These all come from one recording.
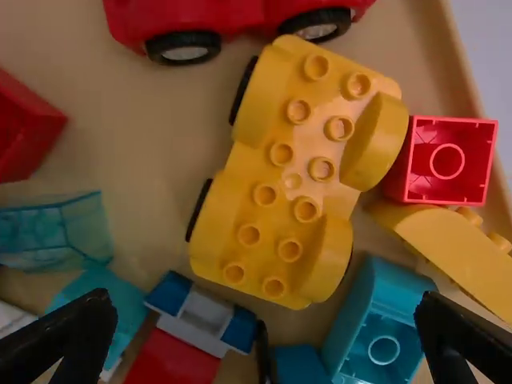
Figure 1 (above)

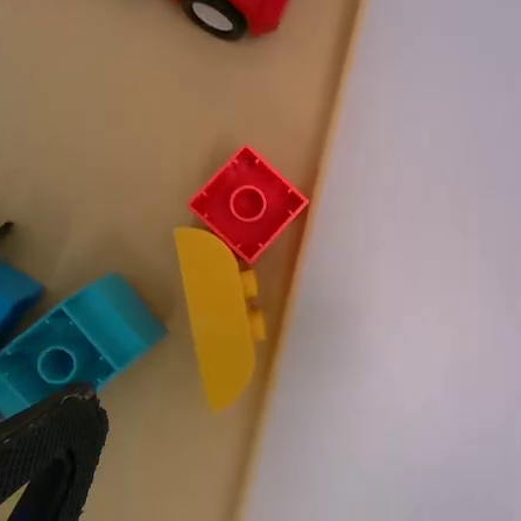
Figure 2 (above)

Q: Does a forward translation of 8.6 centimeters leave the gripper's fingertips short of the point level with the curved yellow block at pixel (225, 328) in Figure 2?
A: no
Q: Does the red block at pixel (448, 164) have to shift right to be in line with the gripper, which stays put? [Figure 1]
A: no
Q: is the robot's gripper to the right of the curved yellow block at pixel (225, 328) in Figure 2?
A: yes
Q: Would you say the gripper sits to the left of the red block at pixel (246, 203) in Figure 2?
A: no
